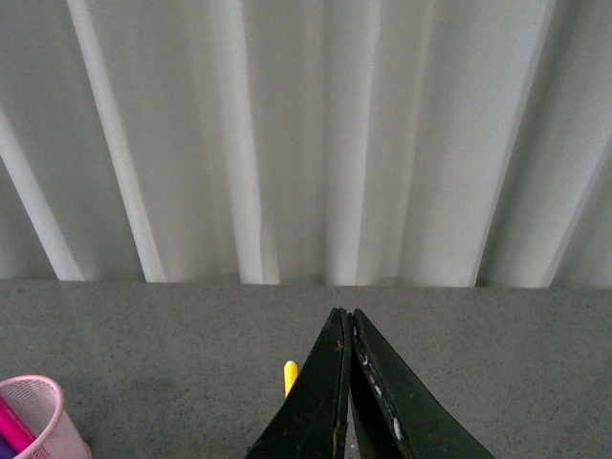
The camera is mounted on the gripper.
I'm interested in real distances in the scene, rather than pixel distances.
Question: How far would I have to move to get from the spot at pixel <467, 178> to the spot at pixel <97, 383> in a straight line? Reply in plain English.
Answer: Straight-line distance, the spot at pixel <467, 178> to the spot at pixel <97, 383>: 0.521 m.

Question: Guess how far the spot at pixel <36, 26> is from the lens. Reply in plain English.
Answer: The photo places the spot at pixel <36, 26> at a depth of 0.435 m.

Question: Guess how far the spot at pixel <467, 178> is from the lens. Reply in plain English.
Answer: As far as I can tell, the spot at pixel <467, 178> is 0.496 m from the camera.

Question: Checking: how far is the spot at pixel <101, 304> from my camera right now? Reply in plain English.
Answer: From where the picture was taken, the spot at pixel <101, 304> is about 0.564 m away.

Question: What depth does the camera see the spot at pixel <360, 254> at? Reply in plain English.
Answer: The distance from the camera to the spot at pixel <360, 254> comes out to 0.564 m.

